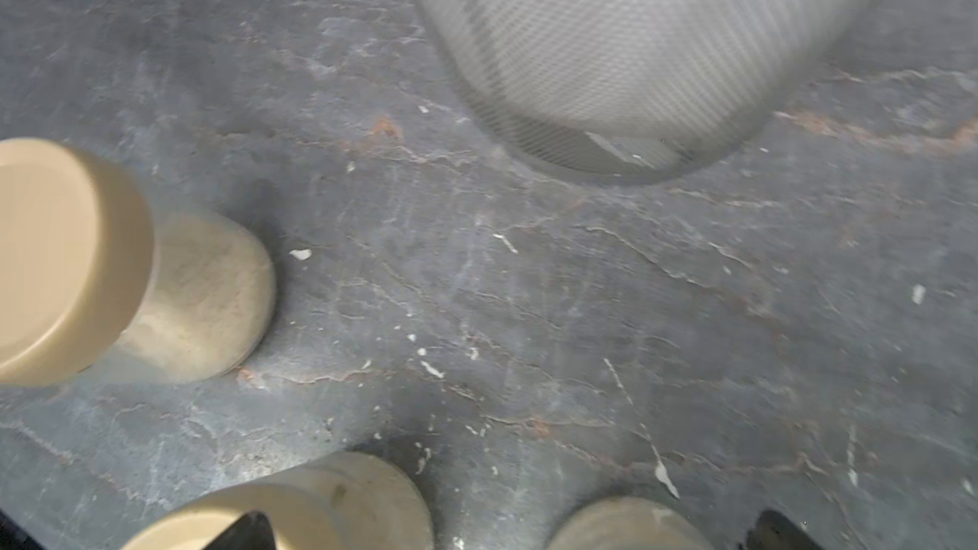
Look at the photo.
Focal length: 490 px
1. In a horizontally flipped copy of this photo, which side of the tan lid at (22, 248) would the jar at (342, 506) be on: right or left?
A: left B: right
A
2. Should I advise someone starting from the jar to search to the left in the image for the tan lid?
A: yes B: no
A
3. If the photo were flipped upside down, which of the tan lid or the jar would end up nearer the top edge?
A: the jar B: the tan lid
A
